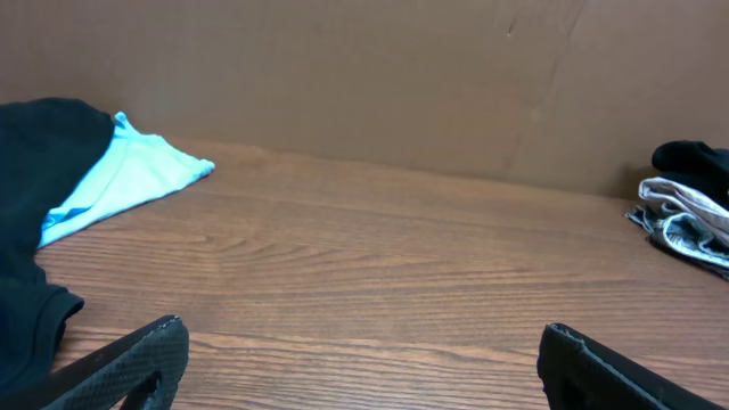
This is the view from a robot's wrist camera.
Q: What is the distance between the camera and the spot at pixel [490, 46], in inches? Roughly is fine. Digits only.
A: 21
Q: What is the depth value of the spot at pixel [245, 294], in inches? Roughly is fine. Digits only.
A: 13
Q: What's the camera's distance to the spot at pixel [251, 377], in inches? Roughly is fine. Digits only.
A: 10
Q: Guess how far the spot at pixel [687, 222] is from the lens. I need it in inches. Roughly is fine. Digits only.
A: 22
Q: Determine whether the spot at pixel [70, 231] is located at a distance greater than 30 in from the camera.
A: no
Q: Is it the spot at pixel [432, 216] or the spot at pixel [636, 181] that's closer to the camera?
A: spot at pixel [432, 216]
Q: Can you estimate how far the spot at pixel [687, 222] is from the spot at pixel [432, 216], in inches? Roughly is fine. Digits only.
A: 16
